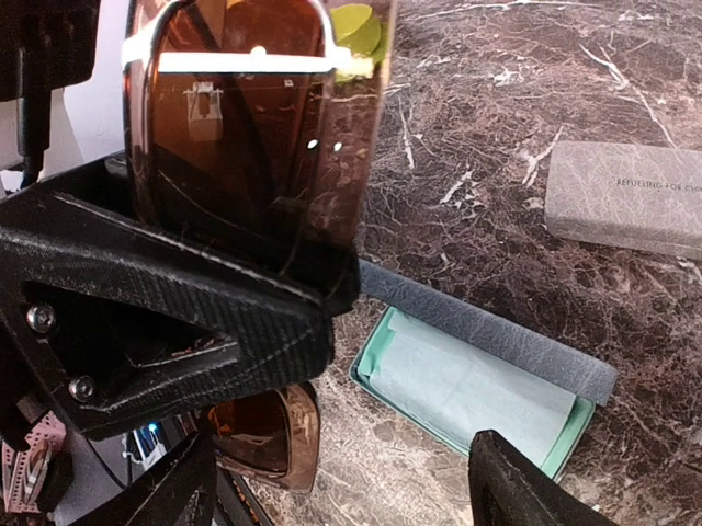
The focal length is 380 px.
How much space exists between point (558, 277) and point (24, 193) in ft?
0.90

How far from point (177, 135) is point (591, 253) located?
25.5cm

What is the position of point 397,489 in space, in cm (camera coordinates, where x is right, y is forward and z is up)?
(3.9, 22.3, -15.3)

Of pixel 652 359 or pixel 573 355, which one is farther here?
pixel 652 359

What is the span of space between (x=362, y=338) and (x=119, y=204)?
0.23 meters

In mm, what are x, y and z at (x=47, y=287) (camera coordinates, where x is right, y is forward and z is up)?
(-64, 65, -5)

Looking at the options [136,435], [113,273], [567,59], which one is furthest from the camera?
[136,435]

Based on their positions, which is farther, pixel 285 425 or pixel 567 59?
pixel 567 59

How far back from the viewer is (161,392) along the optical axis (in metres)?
0.07

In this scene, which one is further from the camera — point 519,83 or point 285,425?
point 519,83

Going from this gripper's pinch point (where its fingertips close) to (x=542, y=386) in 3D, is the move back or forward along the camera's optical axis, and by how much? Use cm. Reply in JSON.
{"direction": "forward", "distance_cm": 10.5}

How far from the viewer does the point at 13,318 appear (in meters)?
0.06

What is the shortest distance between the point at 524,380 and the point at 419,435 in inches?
3.13

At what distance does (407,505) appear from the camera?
0.21m

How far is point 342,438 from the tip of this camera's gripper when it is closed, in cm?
18.6

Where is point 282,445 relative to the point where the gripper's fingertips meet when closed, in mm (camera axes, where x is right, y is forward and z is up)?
(-18, 8, -2)

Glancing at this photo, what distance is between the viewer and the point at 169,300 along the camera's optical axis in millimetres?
60

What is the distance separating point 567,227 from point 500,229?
2.30 inches

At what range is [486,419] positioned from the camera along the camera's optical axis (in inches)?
8.30

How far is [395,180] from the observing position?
0.35 meters

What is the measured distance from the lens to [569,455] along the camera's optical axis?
6.41 inches

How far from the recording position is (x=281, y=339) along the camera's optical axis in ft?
0.20

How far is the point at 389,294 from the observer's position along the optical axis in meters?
0.20

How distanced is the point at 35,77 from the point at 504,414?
0.27 meters

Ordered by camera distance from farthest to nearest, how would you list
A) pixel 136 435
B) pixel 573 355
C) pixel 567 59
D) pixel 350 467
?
pixel 136 435, pixel 567 59, pixel 350 467, pixel 573 355

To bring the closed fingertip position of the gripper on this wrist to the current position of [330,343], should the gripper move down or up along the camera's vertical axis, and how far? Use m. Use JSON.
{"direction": "up", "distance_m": 0.038}

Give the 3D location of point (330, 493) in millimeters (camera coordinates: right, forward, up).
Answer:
(-8, 245, -172)
